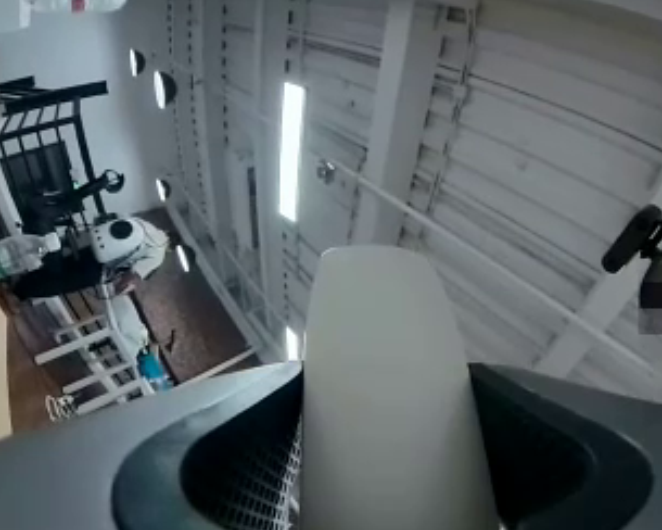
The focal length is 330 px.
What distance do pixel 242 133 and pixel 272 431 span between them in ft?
15.414

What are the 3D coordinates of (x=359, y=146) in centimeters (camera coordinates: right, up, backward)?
(23.0, 101.9, -268.5)

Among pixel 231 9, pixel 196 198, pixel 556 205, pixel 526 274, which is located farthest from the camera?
pixel 196 198

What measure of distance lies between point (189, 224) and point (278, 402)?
257.10 inches

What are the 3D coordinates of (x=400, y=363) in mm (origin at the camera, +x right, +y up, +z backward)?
(19, -29, -92)

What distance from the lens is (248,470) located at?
74 millimetres

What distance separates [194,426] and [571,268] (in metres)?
2.139

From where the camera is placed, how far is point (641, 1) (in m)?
0.612

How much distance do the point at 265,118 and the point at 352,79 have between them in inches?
49.45

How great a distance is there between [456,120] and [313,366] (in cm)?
218.0

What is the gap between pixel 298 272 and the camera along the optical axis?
4.500m

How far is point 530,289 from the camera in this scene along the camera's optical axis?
1590 mm

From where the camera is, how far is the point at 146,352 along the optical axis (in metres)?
3.254

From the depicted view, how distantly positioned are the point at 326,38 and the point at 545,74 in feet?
6.407

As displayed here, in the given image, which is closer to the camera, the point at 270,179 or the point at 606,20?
the point at 606,20

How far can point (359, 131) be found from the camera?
261.7 cm

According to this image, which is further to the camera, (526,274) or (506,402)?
(526,274)

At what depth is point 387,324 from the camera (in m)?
0.098

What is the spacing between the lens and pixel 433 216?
2354 millimetres

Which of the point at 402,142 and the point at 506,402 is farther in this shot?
the point at 402,142

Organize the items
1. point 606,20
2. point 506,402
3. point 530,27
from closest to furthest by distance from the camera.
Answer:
point 506,402 → point 606,20 → point 530,27

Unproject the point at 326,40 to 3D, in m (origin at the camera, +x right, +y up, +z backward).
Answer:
(-0.089, 1.970, -2.483)

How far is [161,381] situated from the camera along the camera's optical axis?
10.434ft
